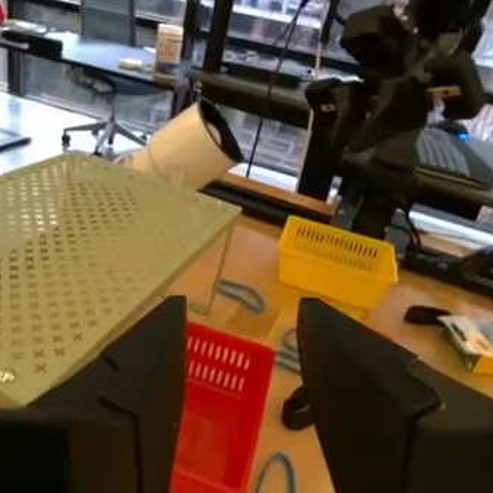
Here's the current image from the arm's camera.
Question: image from the wrist: is it up or down to get on the red basket located at (230, 362)
Answer: down

Question: how far ahead of the gripper tips is the red basket located at (230, 362) along its axis
I need it in centimeters.
Answer: 27.5 cm

